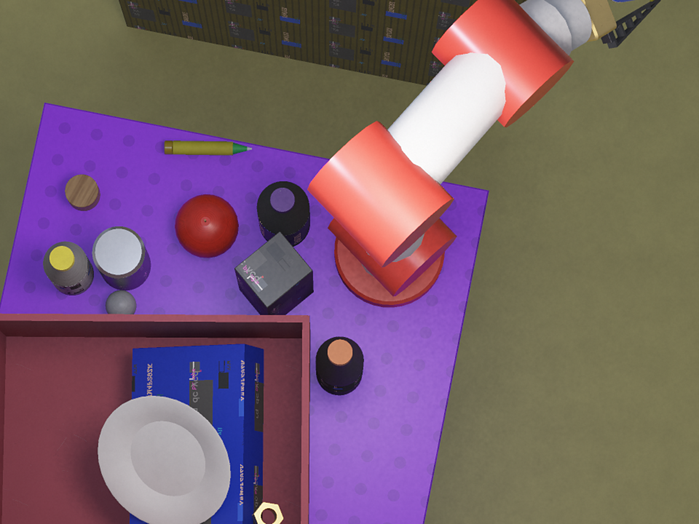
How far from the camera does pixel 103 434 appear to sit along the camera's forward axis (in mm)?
3297

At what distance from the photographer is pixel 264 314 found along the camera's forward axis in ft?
10.978

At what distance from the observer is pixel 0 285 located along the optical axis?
421.2 centimetres

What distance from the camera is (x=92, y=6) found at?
427.9 centimetres

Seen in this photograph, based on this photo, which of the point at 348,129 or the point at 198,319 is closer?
the point at 198,319

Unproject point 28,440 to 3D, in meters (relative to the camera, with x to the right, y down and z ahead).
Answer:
(-0.410, 0.229, 3.402)

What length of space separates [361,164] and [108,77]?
149.9 cm

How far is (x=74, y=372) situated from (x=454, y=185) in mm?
548

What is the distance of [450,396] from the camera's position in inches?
165.02

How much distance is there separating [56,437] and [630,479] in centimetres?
112.9

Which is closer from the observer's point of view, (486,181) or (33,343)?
(33,343)

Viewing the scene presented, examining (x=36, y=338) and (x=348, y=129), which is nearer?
(x=36, y=338)

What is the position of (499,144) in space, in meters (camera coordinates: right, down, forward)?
(0.240, -0.188, 4.251)

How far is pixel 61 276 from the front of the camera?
3.320 meters

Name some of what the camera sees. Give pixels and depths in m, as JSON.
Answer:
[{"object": "bottle", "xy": [339, 365], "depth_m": 3.205}]

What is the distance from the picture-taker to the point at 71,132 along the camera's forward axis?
11.366 ft

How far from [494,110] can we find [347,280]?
0.542 m

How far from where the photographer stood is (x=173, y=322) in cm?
326.2
